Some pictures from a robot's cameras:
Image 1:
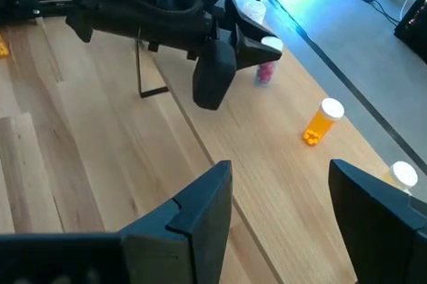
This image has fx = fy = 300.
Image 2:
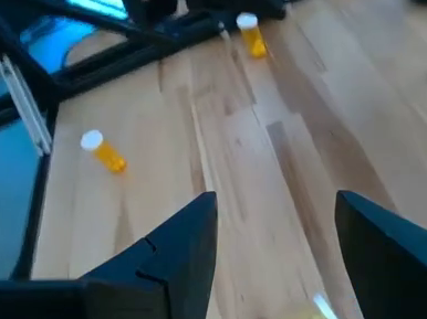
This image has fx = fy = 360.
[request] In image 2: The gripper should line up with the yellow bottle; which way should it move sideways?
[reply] left
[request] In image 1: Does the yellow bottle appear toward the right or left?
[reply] right
